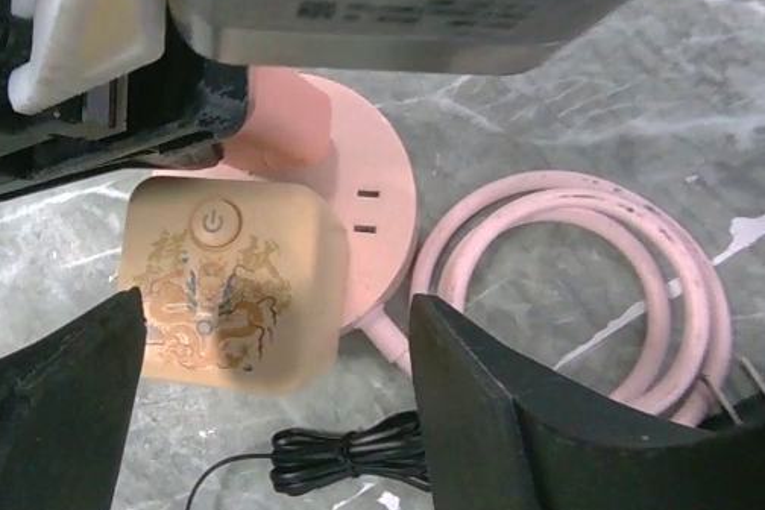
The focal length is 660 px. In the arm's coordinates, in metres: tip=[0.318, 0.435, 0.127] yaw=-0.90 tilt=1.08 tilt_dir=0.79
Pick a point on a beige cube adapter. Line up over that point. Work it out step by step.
Beige cube adapter: pixel (236, 248)
Where the gripper would land: (300, 315)
Error right in the picture ≈ -0.017 m
Error up in the picture ≈ 0.017 m
Picture right, in the arm's axes = (cos(yaw), sin(yaw)) = (cos(-0.90), sin(-0.90)) = (0.622, -0.783)
Picture up, in the arm's axes = (-sin(yaw), cos(yaw)) = (0.783, 0.622)
Move = error right × picture right + error up × picture up = -0.017 × (0.622, -0.783) + 0.017 × (0.783, 0.622) = (0.003, 0.024) m
Target = tip + move = (0.318, 0.435) + (0.003, 0.024) = (0.321, 0.459) m
Distance to move = √(0.003² + 0.024²) = 0.024 m
Lined up to begin with (within 0.02 m)? 0.024 ≥ 0.02, so no
